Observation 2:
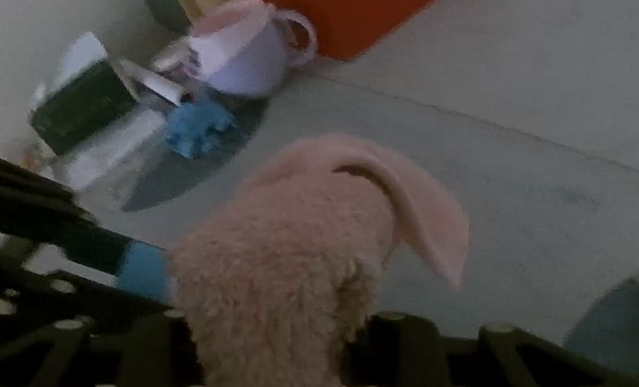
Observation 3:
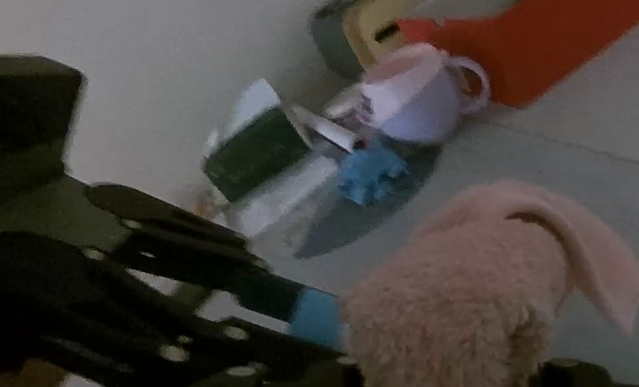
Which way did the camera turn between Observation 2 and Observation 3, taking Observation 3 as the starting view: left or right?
right
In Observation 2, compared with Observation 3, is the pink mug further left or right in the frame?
left
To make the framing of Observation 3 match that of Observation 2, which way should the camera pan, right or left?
right
